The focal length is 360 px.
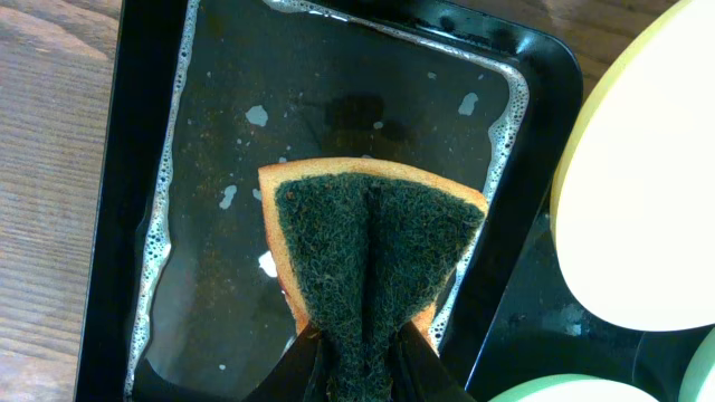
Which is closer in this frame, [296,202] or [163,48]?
[296,202]

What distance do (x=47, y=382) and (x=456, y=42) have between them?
309mm

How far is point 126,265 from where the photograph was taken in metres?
0.19

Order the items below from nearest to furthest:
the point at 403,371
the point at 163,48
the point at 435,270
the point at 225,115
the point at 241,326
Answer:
the point at 403,371
the point at 435,270
the point at 163,48
the point at 225,115
the point at 241,326

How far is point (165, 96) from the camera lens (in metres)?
0.17

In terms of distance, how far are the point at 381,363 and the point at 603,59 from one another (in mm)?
199

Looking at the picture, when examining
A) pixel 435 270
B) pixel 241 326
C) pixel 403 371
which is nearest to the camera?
pixel 403 371

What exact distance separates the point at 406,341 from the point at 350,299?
0.02 meters

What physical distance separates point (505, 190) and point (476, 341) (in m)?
0.08

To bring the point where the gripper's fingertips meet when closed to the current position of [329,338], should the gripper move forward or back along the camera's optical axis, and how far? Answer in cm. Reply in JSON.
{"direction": "back", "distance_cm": 1.9}

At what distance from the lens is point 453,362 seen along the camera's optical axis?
0.20m

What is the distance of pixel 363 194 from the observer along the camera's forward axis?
0.09 meters

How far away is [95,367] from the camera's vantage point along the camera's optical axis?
0.18m

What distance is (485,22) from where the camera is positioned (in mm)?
150

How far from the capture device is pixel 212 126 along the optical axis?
0.18 meters

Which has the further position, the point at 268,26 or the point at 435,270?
the point at 268,26

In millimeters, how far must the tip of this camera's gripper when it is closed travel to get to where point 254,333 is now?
138

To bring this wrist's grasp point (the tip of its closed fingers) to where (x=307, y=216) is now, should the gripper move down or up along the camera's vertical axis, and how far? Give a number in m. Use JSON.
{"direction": "up", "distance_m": 0.030}

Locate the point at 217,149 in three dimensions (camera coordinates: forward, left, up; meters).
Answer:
(0.186, 0.074, 0.027)

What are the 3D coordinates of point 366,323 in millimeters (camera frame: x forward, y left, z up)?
(80, -1, -27)

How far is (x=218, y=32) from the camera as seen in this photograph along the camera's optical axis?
0.567 ft

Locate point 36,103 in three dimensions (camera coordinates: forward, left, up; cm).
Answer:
(18.4, 16.7, 5.1)

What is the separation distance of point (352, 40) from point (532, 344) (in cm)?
20.2

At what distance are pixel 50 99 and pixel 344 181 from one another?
0.19 metres

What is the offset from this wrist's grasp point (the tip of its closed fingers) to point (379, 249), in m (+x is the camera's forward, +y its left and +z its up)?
(-0.008, -0.005, 0.022)

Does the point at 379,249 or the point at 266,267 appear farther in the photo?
the point at 266,267

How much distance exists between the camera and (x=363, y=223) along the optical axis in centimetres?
8.8
